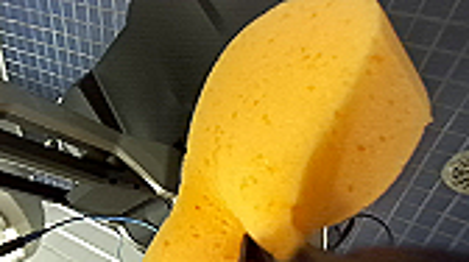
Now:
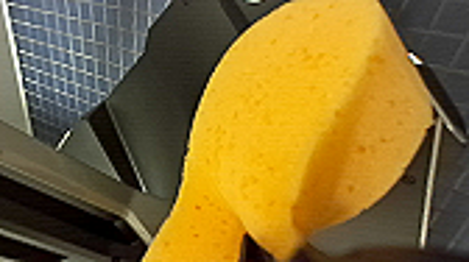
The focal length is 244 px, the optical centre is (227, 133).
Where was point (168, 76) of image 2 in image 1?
[147, 42]
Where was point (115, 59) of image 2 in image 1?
[97, 38]
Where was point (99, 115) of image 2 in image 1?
[88, 82]
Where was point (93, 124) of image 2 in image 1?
[83, 89]
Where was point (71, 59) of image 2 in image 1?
[53, 39]
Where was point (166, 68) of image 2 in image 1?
[144, 35]
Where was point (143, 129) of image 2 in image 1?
[128, 92]
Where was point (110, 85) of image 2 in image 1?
[93, 62]
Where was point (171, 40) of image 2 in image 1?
[148, 12]
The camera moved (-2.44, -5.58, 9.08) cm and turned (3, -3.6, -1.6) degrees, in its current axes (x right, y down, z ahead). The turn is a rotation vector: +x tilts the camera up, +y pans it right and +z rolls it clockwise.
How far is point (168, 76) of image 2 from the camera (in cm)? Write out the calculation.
Match in image 1: (147, 42)
Lens distortion: small
Without the rotation = (147, 42) rotated by (-3, 3.6, 1.6) degrees = (167, 56)
Shift in y = 56 − 76 = -20 px
Pixels from centre = 56 − 133 = -77 px
Depth = (focal length × move down − pixels from centre × move ahead) ÷ shift = (244 × (-5.58) − (-77) × 9.08) ÷ (-20) = (-1361.52 − (-699.16)) ÷ (-20) = -662.36 ÷ (-20) = 33.1 cm
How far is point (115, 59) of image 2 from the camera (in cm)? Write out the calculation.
Match in image 1: (97, 38)
Lens distortion: small
Without the rotation = (97, 38) rotated by (-3, 3.6, 1.6) degrees = (121, 52)
Shift in y = 52 − 59 = -7 px, too small to triangulate
Depth ≈ 72.1 cm
